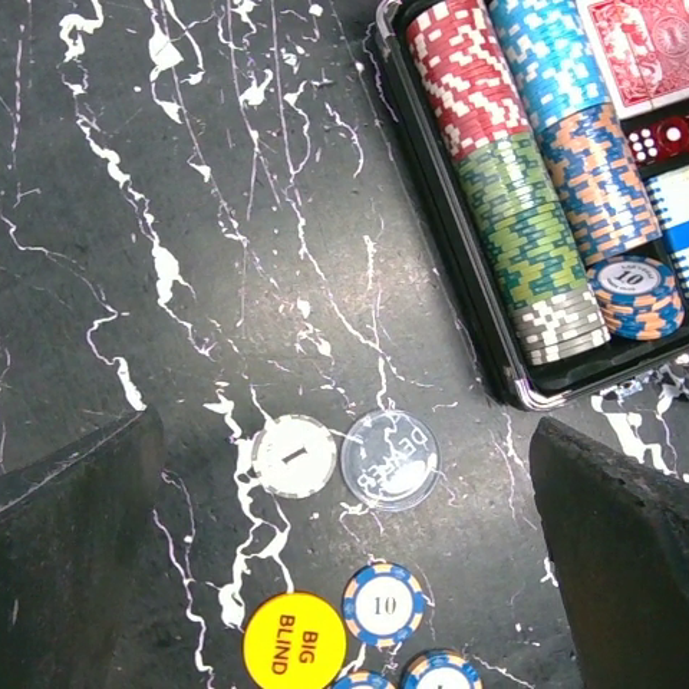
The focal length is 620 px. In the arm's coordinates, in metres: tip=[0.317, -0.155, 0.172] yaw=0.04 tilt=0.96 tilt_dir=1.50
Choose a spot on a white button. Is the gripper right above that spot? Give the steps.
White button: at (296, 458)
Going straight down, the gripper lands at: (296, 410)
Offset right in the picture ~ 0.000 m
Offset up in the picture ~ -0.023 m
Picture right, in the arm's axes = (cos(yaw), sin(yaw)) = (cos(0.04), sin(0.04)) = (0.999, 0.040)
Picture up, in the arm's axes = (-sin(yaw), cos(yaw)) = (-0.040, 0.999)
Move = offset right * picture right + offset up * picture up = 0.000 * (0.999, 0.040) + (-0.023) * (-0.040, 0.999) = (0.001, -0.023) m
Target = tip + move = (0.317, -0.155) + (0.001, -0.023) = (0.318, -0.178) m
Length of the move = sqrt(0.001**2 + (-0.023)**2) = 0.023 m
Lined up (within 0.02 m)? 0.023 >= 0.02, so no
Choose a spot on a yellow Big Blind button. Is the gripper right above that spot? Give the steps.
Yellow Big Blind button: at (296, 642)
Going straight down, the gripper lands at: (296, 410)
Offset right in the picture ~ 0.001 m
Offset up in the picture ~ -0.111 m
Picture right, in the arm's axes = (cos(yaw), sin(yaw)) = (cos(0.04), sin(0.04)) = (0.999, 0.040)
Picture up, in the arm's axes = (-sin(yaw), cos(yaw)) = (-0.040, 0.999)
Move = offset right * picture right + offset up * picture up = 0.001 * (0.999, 0.040) + (-0.111) * (-0.040, 0.999) = (0.005, -0.111) m
Target = tip + move = (0.317, -0.155) + (0.005, -0.111) = (0.322, -0.266) m
Length of the move = sqrt(0.005**2 + (-0.111)**2) = 0.111 m
Lined up (within 0.02 m)? 0.111 >= 0.02, so no
